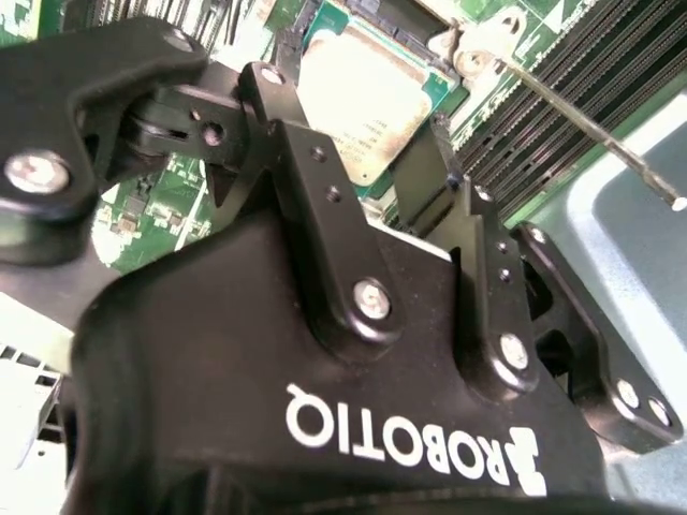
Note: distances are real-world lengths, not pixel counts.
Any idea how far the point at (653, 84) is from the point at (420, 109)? 7.5 centimetres
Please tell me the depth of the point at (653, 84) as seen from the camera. 13.4 centimetres
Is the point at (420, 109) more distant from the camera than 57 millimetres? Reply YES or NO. YES
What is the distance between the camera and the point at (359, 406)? 6.5 centimetres
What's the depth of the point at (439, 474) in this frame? 6.4 centimetres
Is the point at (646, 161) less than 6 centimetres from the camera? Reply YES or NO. NO
